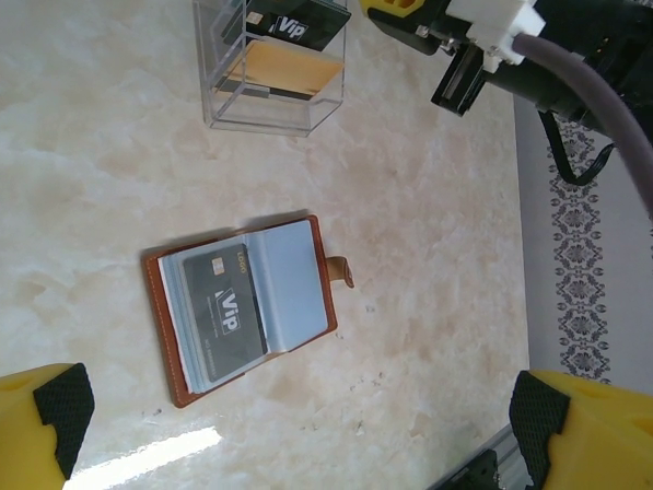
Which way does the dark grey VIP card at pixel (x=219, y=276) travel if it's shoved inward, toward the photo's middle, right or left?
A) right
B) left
A) right
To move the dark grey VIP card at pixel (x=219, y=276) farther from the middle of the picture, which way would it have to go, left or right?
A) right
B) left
B) left
